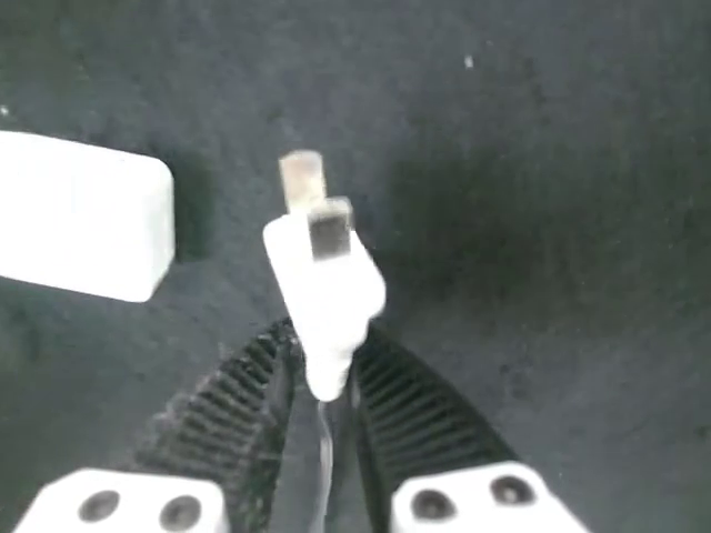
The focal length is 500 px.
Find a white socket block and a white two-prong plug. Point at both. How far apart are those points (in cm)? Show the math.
White socket block: pixel (87, 227), depth ≈ 11.1 cm
White two-prong plug: pixel (334, 299), depth ≈ 10.8 cm
Difference across the image ≈ 5.6 cm
Depth difference = 11.1 − 10.8 = 0.3 cm
Straight-line distance = √(difference across the image² + depth difference²) = √(5.6² + 0.3²) = 5.6 cm
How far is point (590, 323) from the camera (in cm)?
14.0
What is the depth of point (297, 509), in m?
0.199
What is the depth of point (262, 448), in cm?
9.1
